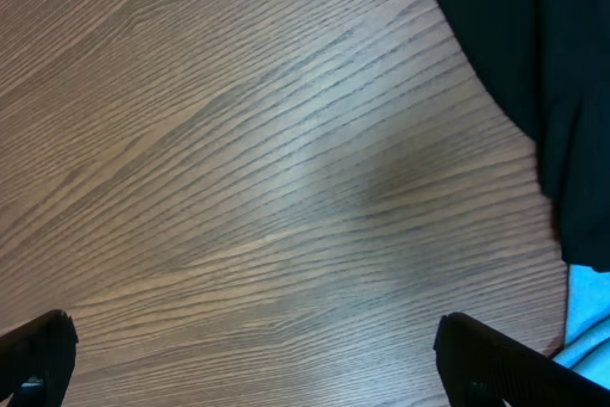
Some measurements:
Measured at the fingertips, my distance to the black garment at (556, 85) is 24 cm.
